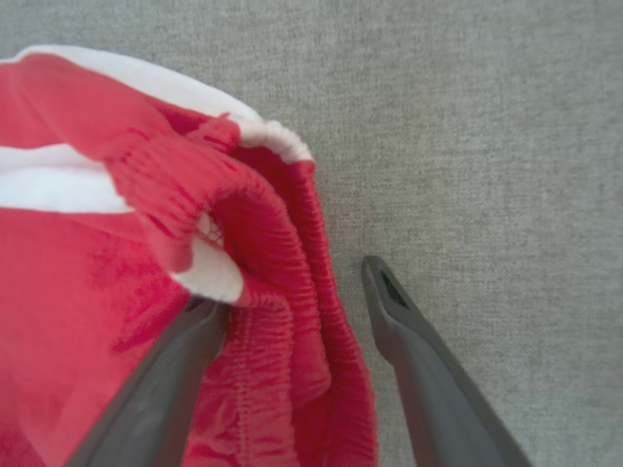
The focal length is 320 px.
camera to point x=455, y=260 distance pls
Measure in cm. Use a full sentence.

Seen from the camera, point x=455, y=260 lies at a depth of 9.7 centimetres.

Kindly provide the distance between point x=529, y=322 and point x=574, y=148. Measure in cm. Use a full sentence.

The vector from point x=529, y=322 to point x=574, y=148 has a length of 5.2 centimetres.

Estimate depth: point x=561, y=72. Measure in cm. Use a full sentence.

From the viewpoint of this photo, point x=561, y=72 is 9.0 centimetres away.

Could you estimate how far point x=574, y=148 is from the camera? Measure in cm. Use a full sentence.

The camera sees point x=574, y=148 at a depth of 9.0 centimetres.

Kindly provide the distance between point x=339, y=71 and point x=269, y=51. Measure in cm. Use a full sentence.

The distance from point x=339, y=71 to point x=269, y=51 is 2.4 centimetres.

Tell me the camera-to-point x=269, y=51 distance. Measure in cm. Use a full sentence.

Seen from the camera, point x=269, y=51 lies at a depth of 10.5 centimetres.

